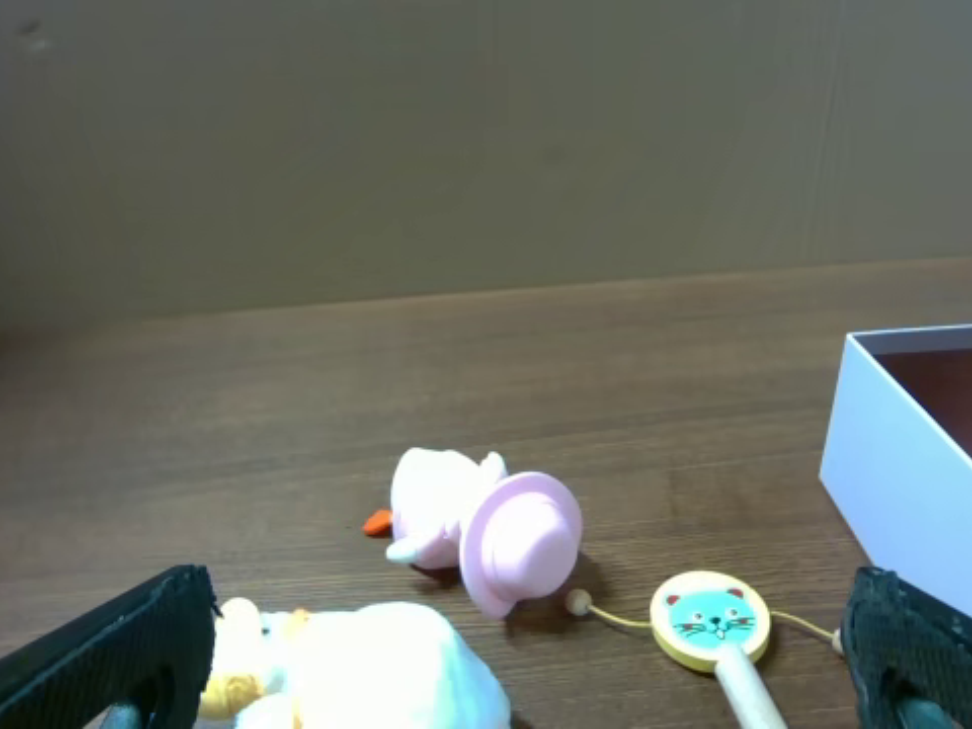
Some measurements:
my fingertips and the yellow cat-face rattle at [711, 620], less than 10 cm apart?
No

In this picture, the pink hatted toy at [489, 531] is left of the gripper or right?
To reach the pink hatted toy at [489, 531], the hand has to go left.

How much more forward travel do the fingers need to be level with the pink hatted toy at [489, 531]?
In the gripper's forward direction, the gap from the tips to the pink hatted toy at [489, 531] measures 14.9 cm.

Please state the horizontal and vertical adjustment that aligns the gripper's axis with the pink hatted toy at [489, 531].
The sideways and vertical offset from the gripper's axis to the pink hatted toy at [489, 531] is 1.8 cm left and 11.4 cm down.

